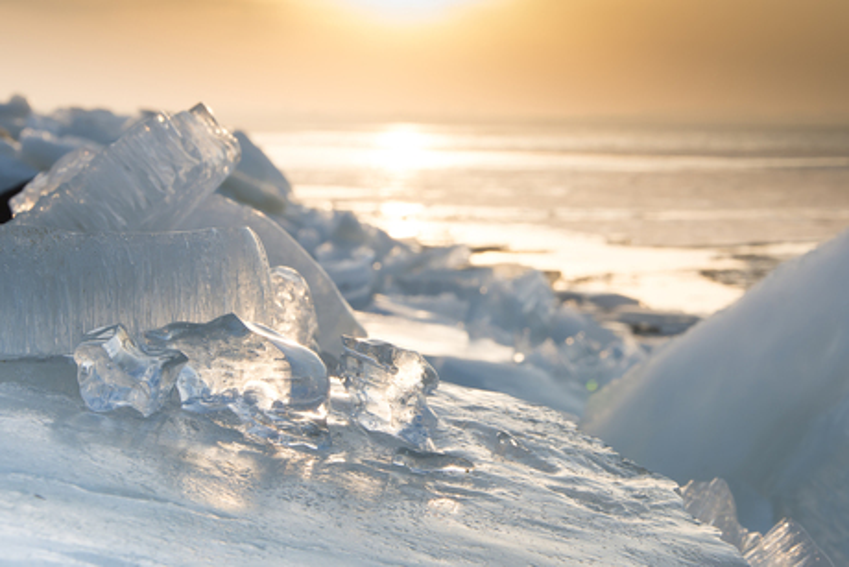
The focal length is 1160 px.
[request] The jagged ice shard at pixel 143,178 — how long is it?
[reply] 0.36 m or so.
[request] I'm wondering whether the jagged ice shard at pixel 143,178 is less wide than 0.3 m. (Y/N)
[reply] Y
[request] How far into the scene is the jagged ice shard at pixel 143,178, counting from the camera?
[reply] It's roughly 1.80 m from the lens.
